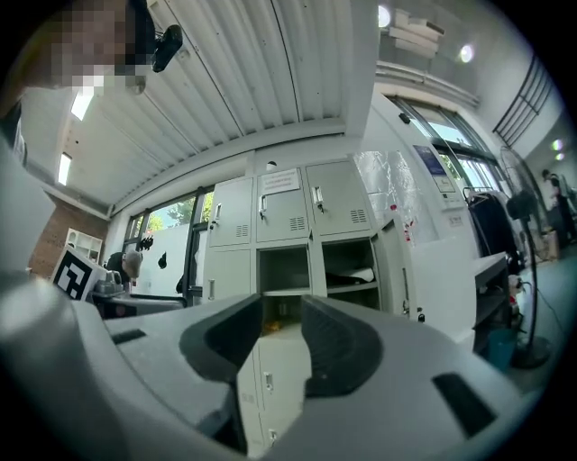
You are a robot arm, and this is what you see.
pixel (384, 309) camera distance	17 inches
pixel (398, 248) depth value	13 inches
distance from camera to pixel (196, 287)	55 inches
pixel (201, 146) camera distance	59 inches
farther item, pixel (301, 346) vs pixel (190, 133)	Pixel (190, 133)
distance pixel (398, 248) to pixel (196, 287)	72 inches
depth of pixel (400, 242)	12 inches
